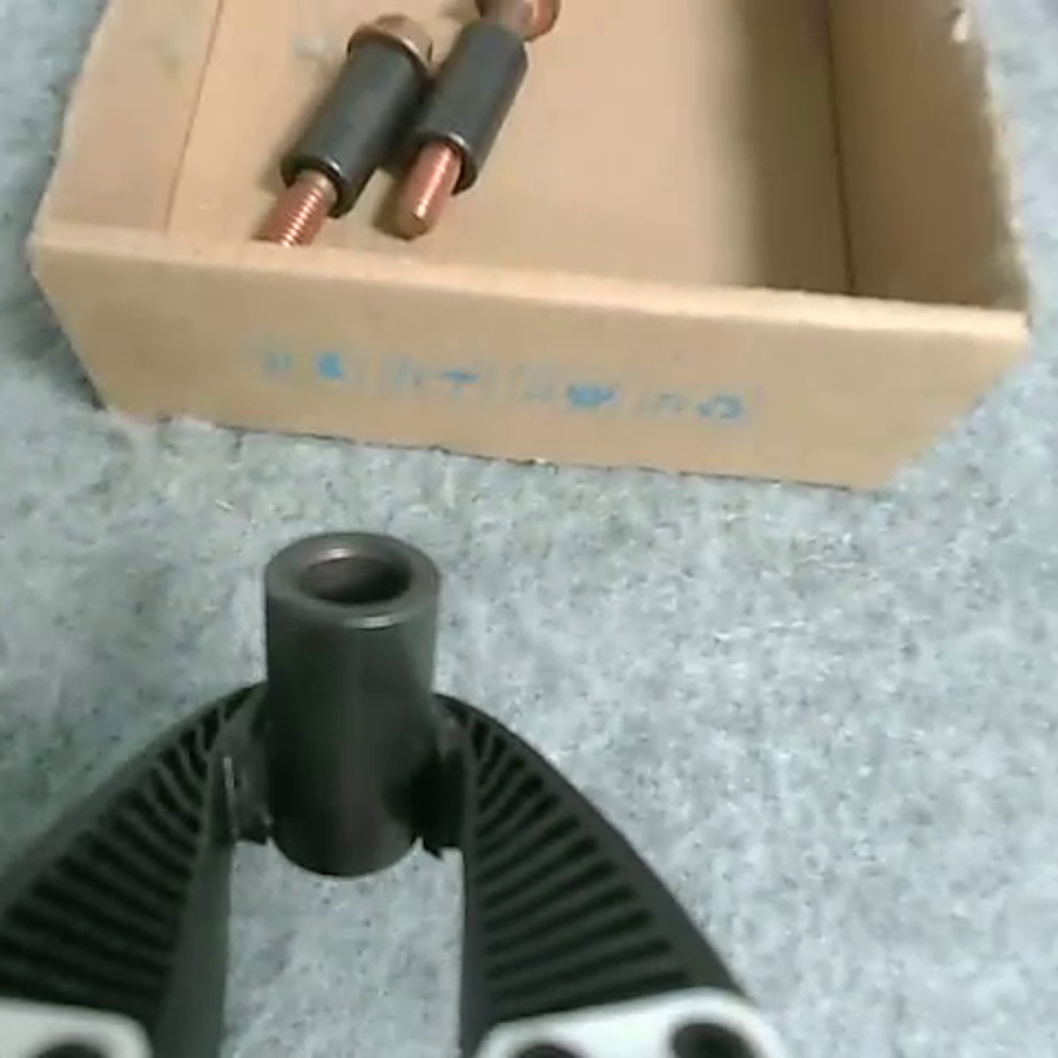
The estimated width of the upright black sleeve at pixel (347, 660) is 2 centimeters.
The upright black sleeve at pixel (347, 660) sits 10 centimeters from the camera.
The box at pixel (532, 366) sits 16 centimeters from the camera.
